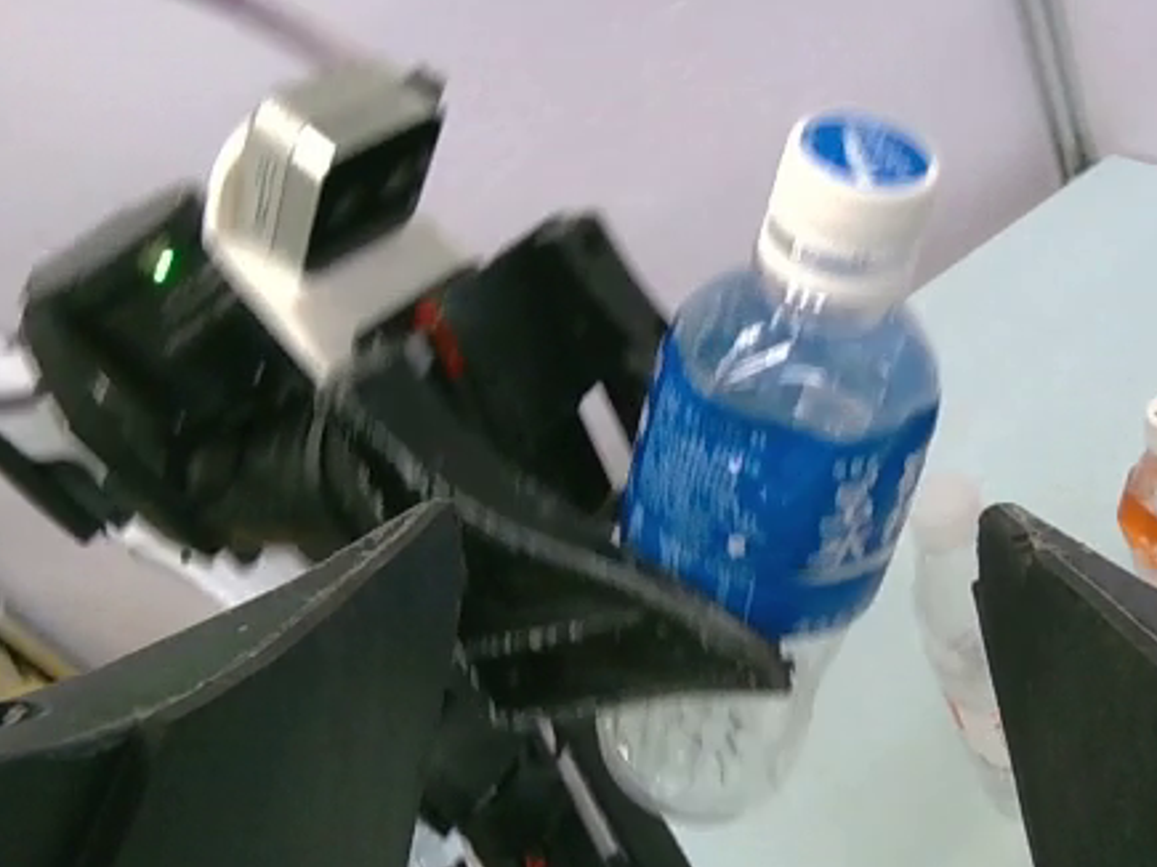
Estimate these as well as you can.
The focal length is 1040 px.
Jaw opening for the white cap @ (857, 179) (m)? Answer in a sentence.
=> The white cap @ (857, 179) measures 0.027 meters across.
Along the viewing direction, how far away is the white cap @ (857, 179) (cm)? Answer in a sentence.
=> The white cap @ (857, 179) is at a depth of 17.9 centimeters.
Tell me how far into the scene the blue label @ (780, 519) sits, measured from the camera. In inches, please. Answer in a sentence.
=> In camera coordinates, the blue label @ (780, 519) has a depth of 8.1 inches.
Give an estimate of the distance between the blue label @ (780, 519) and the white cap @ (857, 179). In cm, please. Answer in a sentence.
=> The estimated distance from the white cap @ (857, 179) to the blue label @ (780, 519) is 6.9 centimeters.
